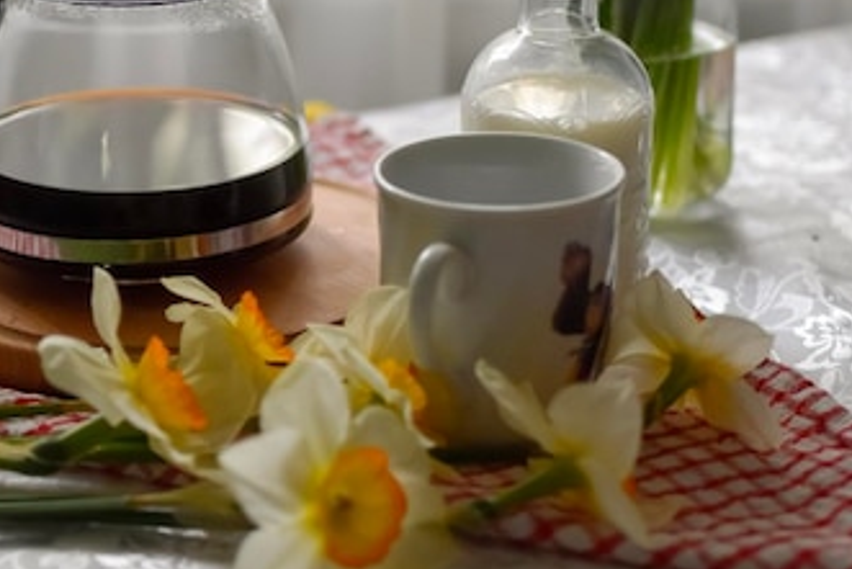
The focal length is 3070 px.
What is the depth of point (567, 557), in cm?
98.6
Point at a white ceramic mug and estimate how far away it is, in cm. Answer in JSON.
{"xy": [500, 261], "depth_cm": 100.3}
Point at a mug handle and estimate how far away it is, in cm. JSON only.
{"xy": [426, 302], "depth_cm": 100.1}
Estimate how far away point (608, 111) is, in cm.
114.6
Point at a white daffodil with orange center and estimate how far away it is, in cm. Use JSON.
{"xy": [333, 503], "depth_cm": 94.2}
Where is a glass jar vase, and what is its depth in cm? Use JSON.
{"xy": [662, 9], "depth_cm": 126.3}
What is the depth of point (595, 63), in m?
1.15
